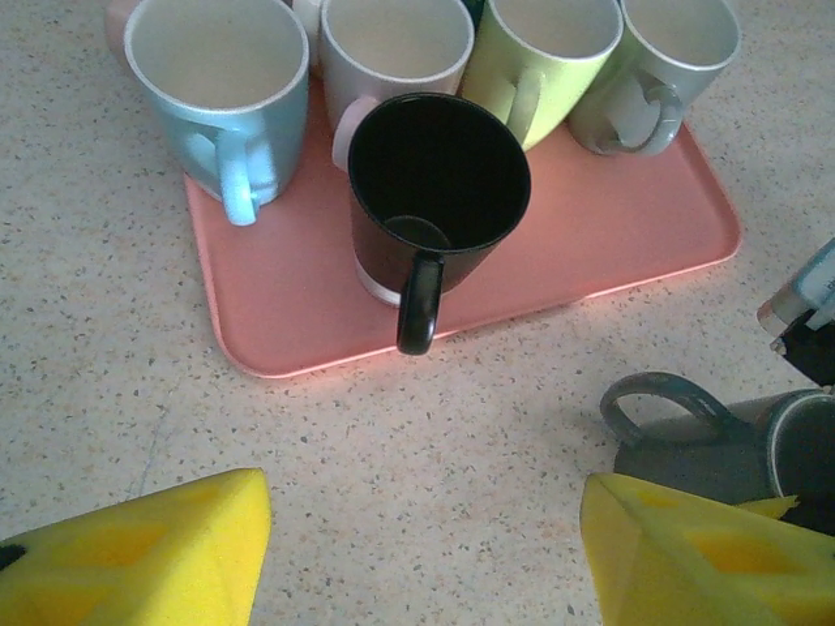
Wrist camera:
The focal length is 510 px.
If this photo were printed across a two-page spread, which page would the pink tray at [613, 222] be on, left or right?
right
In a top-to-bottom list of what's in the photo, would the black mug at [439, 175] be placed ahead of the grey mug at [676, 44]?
no
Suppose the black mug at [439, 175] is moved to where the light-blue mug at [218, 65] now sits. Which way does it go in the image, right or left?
left
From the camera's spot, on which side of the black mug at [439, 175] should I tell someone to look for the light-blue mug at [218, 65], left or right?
left
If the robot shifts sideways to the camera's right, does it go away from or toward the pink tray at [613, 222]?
toward
